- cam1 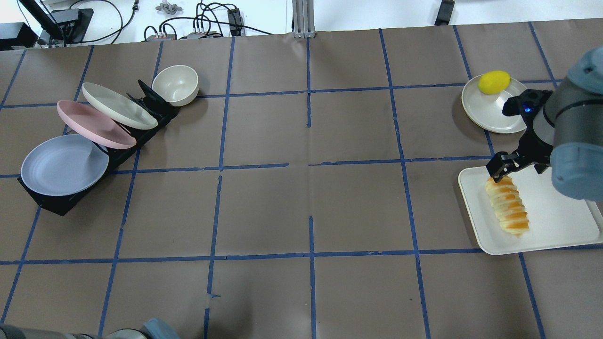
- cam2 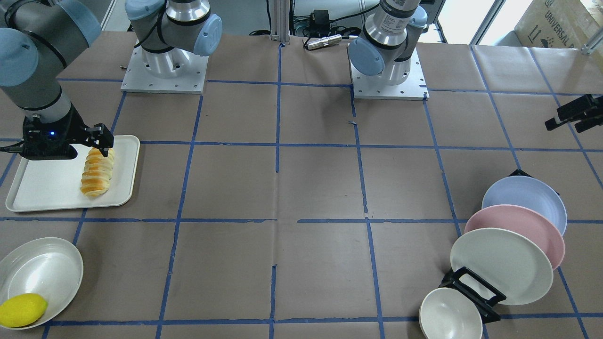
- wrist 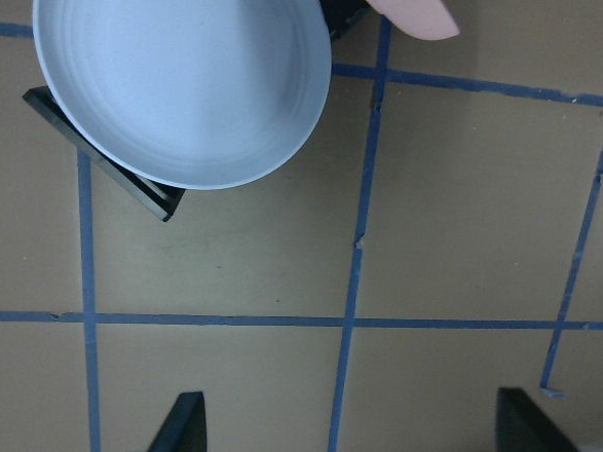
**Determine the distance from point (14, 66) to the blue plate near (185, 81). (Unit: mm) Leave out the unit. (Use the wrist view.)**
130

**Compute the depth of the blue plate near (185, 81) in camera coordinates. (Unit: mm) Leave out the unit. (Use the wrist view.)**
371

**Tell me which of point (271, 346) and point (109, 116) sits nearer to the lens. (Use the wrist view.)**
point (109, 116)

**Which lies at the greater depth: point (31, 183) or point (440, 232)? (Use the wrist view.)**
point (440, 232)

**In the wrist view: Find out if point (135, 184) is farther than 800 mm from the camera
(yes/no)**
No

